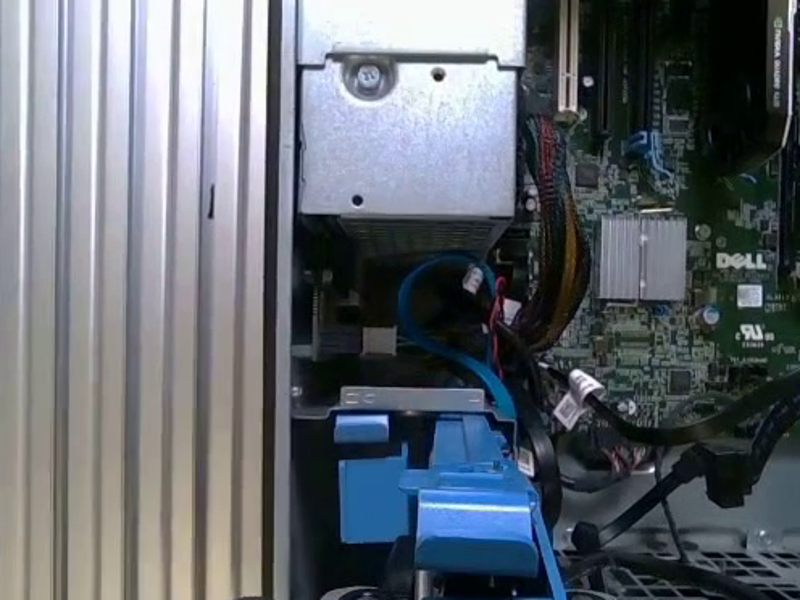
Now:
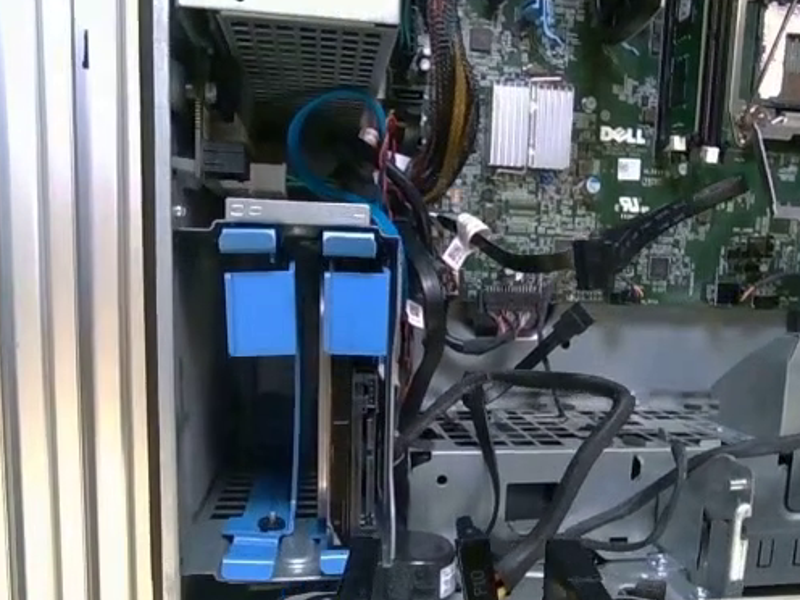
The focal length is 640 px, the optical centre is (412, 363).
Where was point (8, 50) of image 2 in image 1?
[146, 210]
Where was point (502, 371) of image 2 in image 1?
[617, 512]
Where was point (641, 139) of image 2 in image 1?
[761, 264]
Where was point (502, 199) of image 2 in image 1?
[612, 331]
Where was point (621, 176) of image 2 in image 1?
[742, 303]
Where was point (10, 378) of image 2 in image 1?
[133, 509]
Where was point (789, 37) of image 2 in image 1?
out of view
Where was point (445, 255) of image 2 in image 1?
[557, 411]
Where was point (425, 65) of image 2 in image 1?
[530, 205]
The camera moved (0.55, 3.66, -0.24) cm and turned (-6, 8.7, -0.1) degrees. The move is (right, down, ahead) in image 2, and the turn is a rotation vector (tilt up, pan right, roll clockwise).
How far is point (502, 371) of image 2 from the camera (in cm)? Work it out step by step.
Same point in image 1: (617, 512)
Lens distortion: small
With the camera's turn undone = (617, 512) rotated by (6, -8.7, 0.1) degrees = (511, 439)
Shift in y = 439 - 371 = 68 px
Pixels from centre = 439 - 363 = 76 px
Depth = (focal length × move down - pixels from centre × move ahead) / shift = (640 × 3.66 - 76 × (-0.24)) / 68 = (2342.4 - (-18.24)) / 68 = 2360.64 / 68 = 34.7 cm
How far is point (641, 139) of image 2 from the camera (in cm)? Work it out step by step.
Same point in image 1: (761, 264)
Lens distortion: small
With the camera's turn undone = (761, 264) rotated by (6, -8.7, 0.1) degrees = (650, 204)
Shift in y = 204 - 139 = 65 px
Pixels from centre = 204 - 363 = -159 px
Depth = (focal length × move down - pixels from centre × move ahead) / shift = (640 × 3.66 - (-159) × (-0.24)) / 65 = (2342.4 - 38.16) / 65 = 2304.24 / 65 = 35.4 cm
